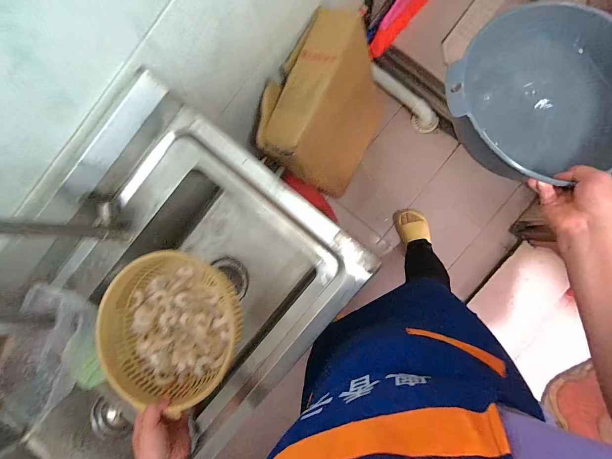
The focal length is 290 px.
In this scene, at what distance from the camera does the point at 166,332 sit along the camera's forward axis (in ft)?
1.68

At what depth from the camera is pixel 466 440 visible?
20.3cm

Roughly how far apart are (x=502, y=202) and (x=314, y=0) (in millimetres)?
1106

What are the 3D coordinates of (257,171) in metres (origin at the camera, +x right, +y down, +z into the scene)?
(-0.091, -0.108, 0.528)

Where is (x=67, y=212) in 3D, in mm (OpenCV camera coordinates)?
(-417, -29, 499)

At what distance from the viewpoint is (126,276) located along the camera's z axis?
0.49m

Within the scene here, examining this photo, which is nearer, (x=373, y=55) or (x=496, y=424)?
(x=496, y=424)

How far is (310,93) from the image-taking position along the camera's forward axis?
0.76 m

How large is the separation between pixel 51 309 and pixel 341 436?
1.995 ft

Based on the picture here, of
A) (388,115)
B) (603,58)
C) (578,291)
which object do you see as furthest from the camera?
(388,115)

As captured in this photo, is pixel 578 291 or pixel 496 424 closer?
pixel 496 424

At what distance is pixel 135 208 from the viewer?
1.826 ft

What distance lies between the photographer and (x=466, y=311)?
1.997ft

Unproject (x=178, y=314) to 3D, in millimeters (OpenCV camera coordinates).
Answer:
(-232, 154, 520)

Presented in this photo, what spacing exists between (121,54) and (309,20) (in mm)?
568

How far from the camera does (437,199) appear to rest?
53.52 inches

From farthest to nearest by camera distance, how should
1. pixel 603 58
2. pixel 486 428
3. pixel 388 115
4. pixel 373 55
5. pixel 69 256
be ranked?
1. pixel 388 115
2. pixel 373 55
3. pixel 69 256
4. pixel 603 58
5. pixel 486 428

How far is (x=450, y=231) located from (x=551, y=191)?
41.54 inches

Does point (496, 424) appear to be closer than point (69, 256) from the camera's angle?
Yes

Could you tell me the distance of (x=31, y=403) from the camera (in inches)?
22.48

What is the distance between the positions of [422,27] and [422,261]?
1110 millimetres

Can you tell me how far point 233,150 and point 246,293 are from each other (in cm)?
37.1

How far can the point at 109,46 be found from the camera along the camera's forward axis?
1.359 feet
